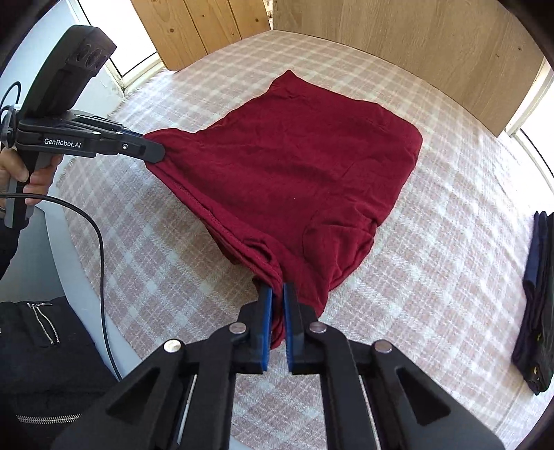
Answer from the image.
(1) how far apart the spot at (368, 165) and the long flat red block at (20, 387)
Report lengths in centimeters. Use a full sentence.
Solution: I can't answer that: there isn't a long flat red block in the photo.
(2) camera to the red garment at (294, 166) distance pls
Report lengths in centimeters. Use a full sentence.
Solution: The red garment at (294, 166) lies at roughly 20.1 centimetres from the camera.
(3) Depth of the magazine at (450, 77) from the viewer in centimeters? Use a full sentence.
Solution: I don't see the magazine anywhere in the frame.
